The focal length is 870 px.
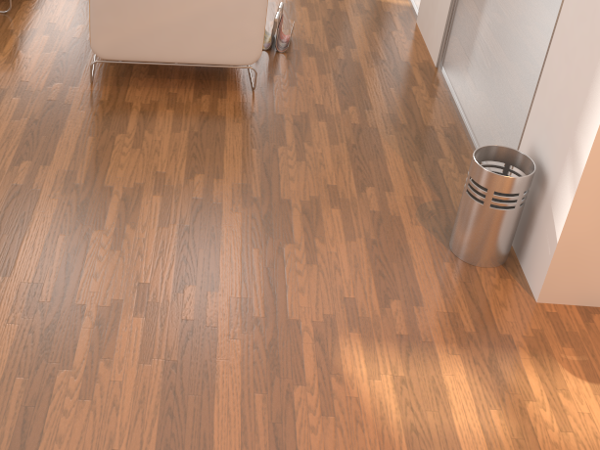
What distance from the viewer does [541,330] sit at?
343cm

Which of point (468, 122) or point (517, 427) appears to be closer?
point (517, 427)

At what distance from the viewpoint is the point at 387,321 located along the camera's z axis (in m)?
3.35

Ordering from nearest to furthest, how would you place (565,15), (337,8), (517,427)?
(517,427) → (565,15) → (337,8)

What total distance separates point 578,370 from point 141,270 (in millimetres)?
1669

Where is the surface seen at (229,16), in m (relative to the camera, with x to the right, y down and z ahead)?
(-0.36, -1.08, 4.43)

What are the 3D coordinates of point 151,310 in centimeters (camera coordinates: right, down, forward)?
(-55, 32, 322)

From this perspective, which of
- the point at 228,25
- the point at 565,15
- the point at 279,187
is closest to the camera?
the point at 565,15

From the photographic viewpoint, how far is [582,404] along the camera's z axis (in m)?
3.14

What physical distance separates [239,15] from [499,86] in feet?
4.44

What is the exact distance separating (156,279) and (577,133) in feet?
5.49

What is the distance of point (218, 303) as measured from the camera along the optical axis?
10.8ft

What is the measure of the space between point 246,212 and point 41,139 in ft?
3.62

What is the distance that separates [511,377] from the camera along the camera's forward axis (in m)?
3.20

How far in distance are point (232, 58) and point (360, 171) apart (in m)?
0.98

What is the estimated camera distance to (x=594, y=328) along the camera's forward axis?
3.48m

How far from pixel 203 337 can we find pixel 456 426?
0.92 metres

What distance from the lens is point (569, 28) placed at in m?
3.39

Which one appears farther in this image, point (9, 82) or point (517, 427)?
point (9, 82)

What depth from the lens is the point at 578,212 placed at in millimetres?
3313

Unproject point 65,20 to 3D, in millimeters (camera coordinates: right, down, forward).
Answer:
(-1459, -1274, 5239)

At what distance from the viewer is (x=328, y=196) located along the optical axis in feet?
13.1

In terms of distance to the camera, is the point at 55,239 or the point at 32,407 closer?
the point at 32,407
